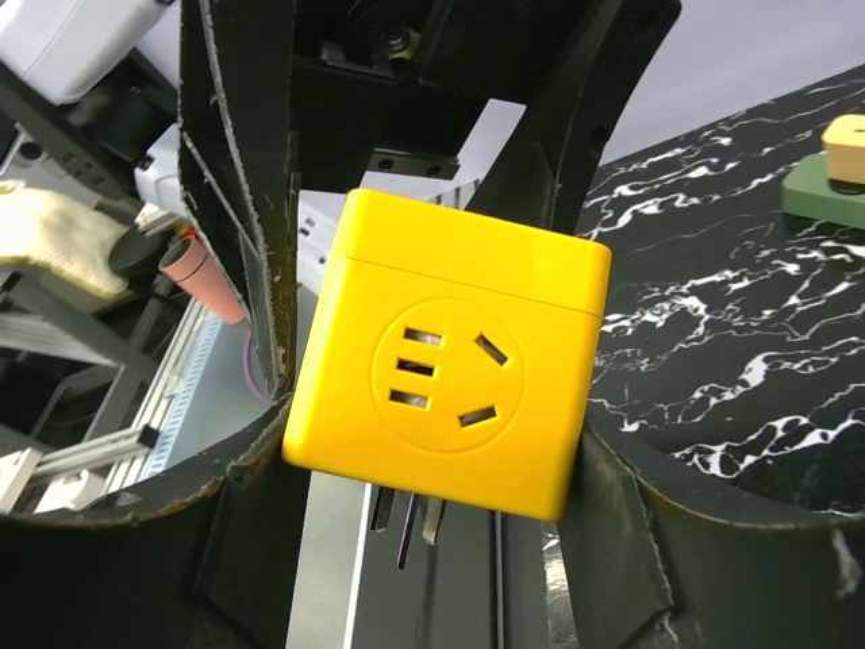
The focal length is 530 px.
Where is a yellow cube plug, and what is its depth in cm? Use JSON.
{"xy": [442, 384], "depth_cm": 10.2}
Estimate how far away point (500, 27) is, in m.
0.146
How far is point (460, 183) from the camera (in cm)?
74.7
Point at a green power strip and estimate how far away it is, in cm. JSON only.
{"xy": [808, 196], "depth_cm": 43.2}
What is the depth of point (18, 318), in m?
2.005
